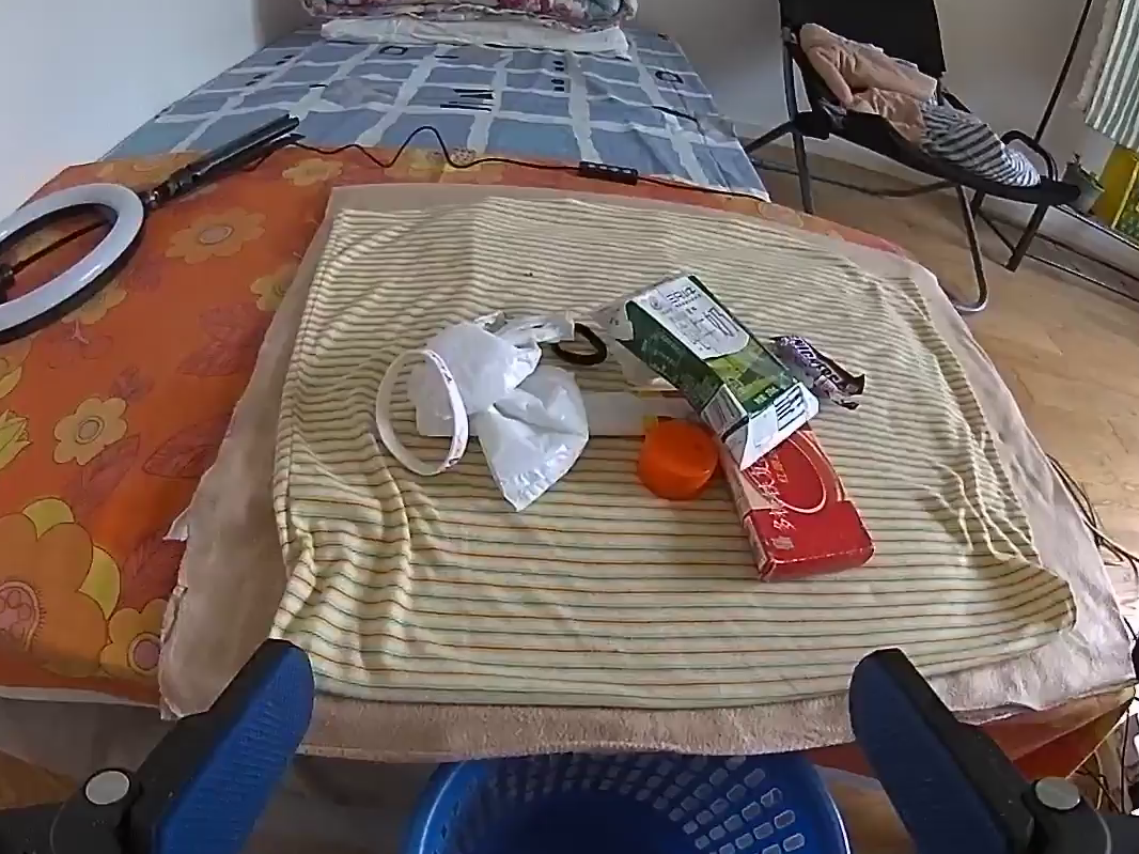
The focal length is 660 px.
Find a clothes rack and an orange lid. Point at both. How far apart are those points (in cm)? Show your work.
Clothes rack: pixel (1027, 241), depth ≈ 150.8 cm
Orange lid: pixel (676, 462), depth ≈ 37.9 cm
Difference in the image plane ≈ 141.4 cm
Depth difference = 150.8 − 37.9 = 112.9 cm
Straight-line distance = √(difference in the image plane² + depth difference²) = √(141.4² + 112.9²) = 180.9 cm
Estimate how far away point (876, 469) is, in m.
0.436
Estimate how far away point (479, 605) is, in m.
0.327
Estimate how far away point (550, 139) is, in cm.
82.6
